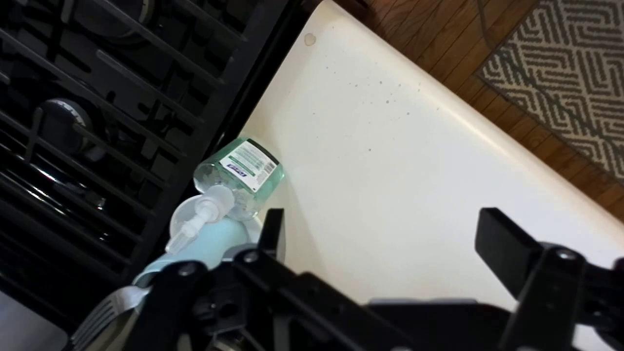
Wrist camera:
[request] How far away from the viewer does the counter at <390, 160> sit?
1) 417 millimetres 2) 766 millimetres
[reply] 1
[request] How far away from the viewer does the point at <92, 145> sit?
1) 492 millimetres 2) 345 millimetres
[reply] 1
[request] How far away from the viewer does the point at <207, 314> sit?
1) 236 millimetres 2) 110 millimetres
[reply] 2
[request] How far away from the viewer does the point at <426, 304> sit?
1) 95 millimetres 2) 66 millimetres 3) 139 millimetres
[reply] 1
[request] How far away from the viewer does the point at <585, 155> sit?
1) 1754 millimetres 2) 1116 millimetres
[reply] 2
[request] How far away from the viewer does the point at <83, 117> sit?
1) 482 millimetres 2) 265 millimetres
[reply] 1
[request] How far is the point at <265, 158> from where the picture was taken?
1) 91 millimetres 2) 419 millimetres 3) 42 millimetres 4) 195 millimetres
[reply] 2
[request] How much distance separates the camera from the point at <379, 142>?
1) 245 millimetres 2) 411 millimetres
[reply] 2
